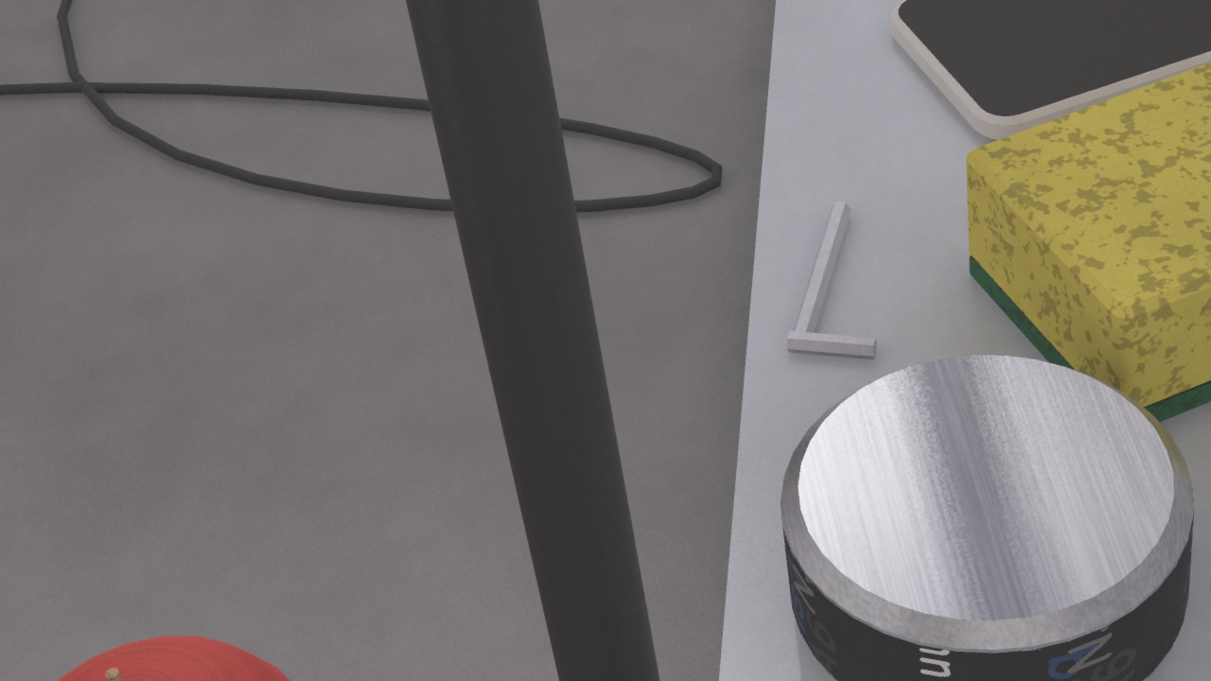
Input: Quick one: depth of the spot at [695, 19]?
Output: approximately 68.6 cm
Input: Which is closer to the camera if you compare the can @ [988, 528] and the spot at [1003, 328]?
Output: the can @ [988, 528]
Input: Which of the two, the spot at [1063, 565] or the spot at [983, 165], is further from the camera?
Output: the spot at [983, 165]
